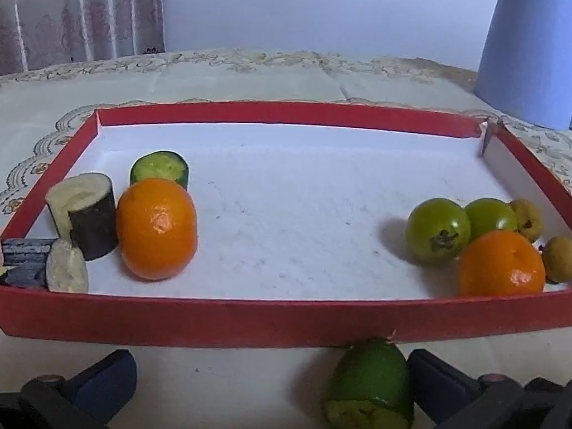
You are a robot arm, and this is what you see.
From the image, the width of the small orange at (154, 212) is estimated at 3.5 centimetres.
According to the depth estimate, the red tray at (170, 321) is 14.9 centimetres from the camera.
